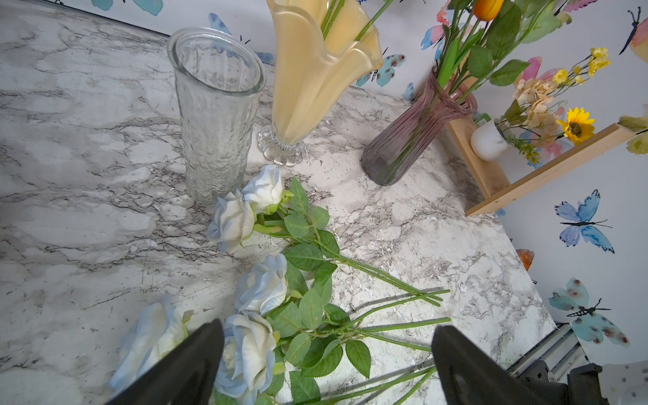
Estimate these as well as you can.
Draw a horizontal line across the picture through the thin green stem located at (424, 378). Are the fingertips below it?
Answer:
no
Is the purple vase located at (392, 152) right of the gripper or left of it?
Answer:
right
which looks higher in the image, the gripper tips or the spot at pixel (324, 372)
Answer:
the gripper tips
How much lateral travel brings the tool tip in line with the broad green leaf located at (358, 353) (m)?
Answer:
right by 0.042 metres
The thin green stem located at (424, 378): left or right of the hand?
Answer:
right
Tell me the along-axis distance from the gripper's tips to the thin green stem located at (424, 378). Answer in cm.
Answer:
approximately 13.8 centimetres
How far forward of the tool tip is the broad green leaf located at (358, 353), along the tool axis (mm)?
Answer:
approximately 122 millimetres
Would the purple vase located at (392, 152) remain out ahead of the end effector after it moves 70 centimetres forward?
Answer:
no
